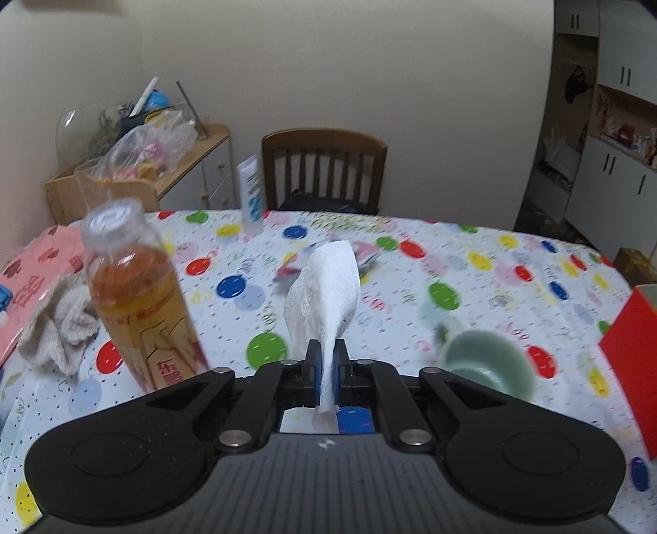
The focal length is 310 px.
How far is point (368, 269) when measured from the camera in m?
0.42

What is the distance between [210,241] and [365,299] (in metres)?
0.26

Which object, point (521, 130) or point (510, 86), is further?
point (521, 130)

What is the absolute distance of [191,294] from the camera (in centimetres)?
36.7

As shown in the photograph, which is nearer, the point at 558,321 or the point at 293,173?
the point at 558,321

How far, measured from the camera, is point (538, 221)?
2.19m

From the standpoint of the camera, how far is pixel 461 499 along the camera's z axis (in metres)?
0.04

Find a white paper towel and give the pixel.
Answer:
(324,287)

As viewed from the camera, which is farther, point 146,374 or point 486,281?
point 486,281

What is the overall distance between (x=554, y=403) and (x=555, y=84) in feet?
10.53

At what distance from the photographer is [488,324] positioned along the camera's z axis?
34.3cm

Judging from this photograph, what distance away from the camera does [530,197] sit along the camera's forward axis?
255.2 centimetres

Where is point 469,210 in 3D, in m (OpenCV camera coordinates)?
(0.631, -0.282, 1.235)

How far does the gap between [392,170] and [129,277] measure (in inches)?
44.28

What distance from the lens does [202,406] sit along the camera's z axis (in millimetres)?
74

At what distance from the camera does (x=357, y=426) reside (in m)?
0.24

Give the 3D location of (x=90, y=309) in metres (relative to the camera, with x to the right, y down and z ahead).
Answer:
(-0.288, 0.043, 0.294)

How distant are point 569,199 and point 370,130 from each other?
7.034 feet
